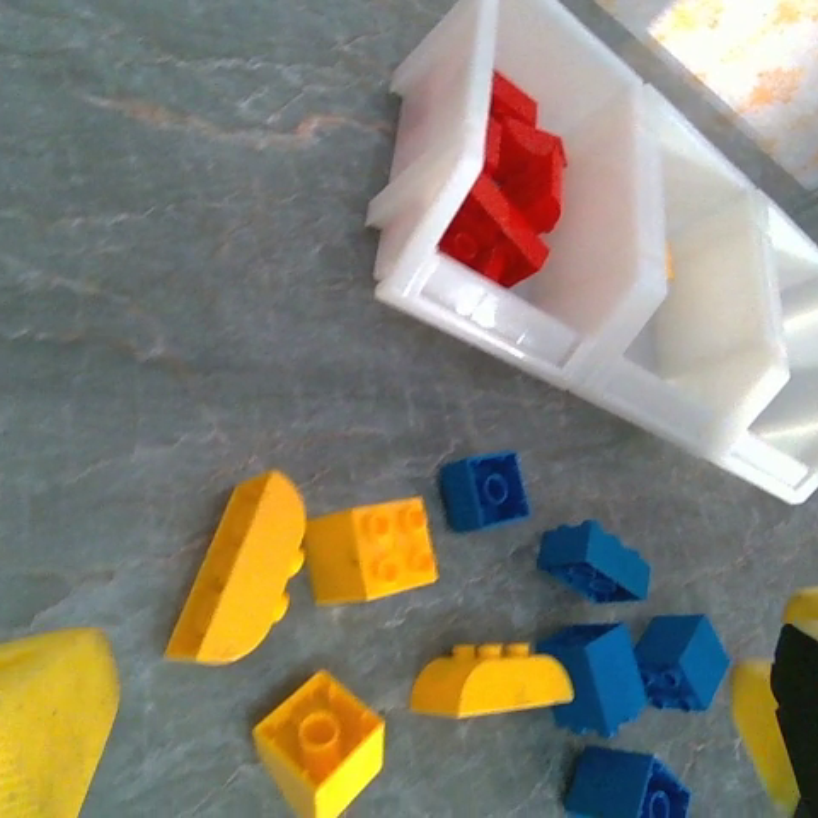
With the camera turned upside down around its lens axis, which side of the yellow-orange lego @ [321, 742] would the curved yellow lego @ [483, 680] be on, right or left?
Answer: left
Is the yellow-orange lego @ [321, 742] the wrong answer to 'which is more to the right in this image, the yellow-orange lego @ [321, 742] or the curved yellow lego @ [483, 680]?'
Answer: yes
